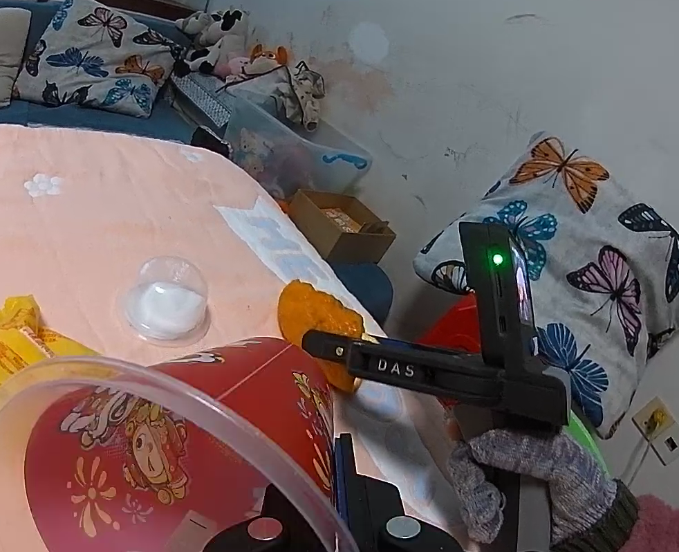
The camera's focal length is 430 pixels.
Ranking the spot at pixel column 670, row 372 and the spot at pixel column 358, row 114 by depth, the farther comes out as the spot at pixel column 358, row 114.
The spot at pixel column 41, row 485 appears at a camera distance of 0.089 m.
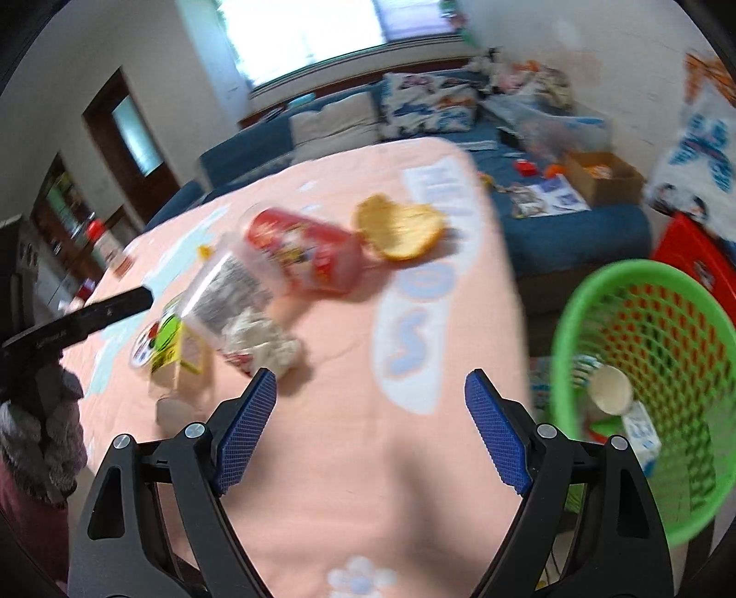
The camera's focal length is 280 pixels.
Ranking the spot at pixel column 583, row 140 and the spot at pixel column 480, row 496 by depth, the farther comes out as the spot at pixel column 583, row 140.
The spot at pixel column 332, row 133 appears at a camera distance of 1.598 m.
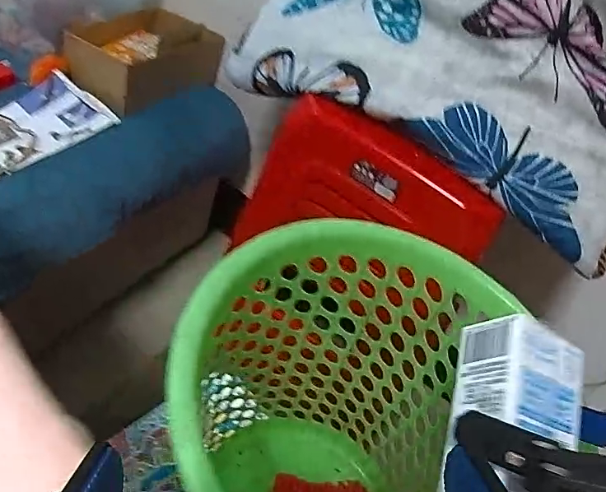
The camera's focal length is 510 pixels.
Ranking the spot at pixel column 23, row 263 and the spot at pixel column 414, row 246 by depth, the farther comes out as the spot at pixel column 23, row 263.
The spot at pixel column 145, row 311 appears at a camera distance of 1.005 m.
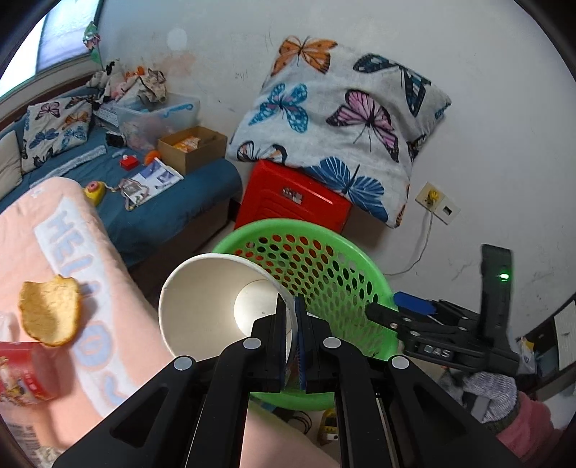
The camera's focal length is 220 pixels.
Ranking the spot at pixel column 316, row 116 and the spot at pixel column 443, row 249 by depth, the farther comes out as the spot at pixel column 443, row 249.
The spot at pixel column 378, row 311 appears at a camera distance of 0.195 m.
